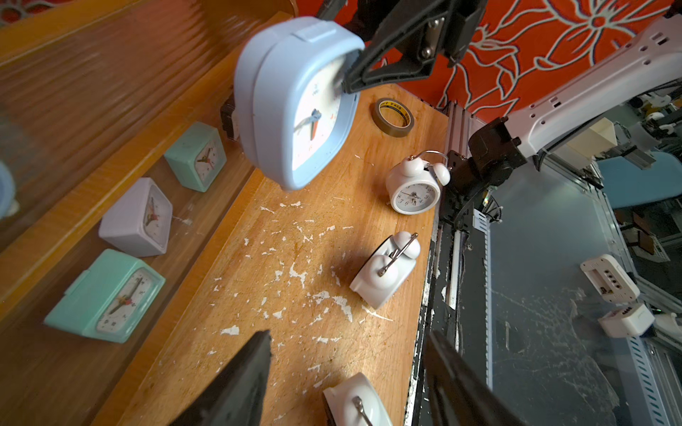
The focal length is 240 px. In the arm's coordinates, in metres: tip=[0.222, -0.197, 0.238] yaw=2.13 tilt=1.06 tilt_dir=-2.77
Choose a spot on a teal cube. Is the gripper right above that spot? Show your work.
Teal cube: pixel (105, 295)
Spot straight below the gripper: (284, 358)
Error right in the picture ≈ -0.154 m
Error up in the picture ≈ 0.037 m
Picture right, in the arm's axes = (cos(yaw), sin(yaw)) = (cos(2.13), sin(2.13)) = (-0.531, 0.848)
Picture up, in the arm's axes = (-sin(yaw), cos(yaw)) = (-0.848, -0.531)
Move = error right * picture right + error up * picture up = -0.154 * (-0.531, 0.848) + 0.037 * (-0.848, -0.531) = (0.050, -0.150) m
New position = tip + move = (0.222, -0.197) + (0.050, -0.150) = (0.272, -0.347) m
Distance to move = sqrt(0.050^2 + (-0.150)^2) = 0.158 m
Lined up (within 0.02 m)? 0.158 >= 0.02, so no
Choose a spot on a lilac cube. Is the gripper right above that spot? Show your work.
Lilac cube: pixel (137, 217)
Spot straight below the gripper: (284, 358)
Error right in the picture ≈ -0.156 m
Error up in the picture ≈ 0.101 m
Picture right, in the arm's axes = (cos(yaw), sin(yaw)) = (cos(2.13), sin(2.13)) = (-0.531, 0.848)
Picture up, in the arm's axes = (-sin(yaw), cos(yaw)) = (-0.848, -0.531)
Move = error right * picture right + error up * picture up = -0.156 * (-0.531, 0.848) + 0.101 * (-0.848, -0.531) = (-0.003, -0.186) m
New position = tip + move = (0.222, -0.197) + (-0.003, -0.186) = (0.219, -0.383) m
Distance to move = sqrt((-0.003)^2 + (-0.186)^2) = 0.186 m
Lined up (within 0.02 m)? 0.186 >= 0.02, so no
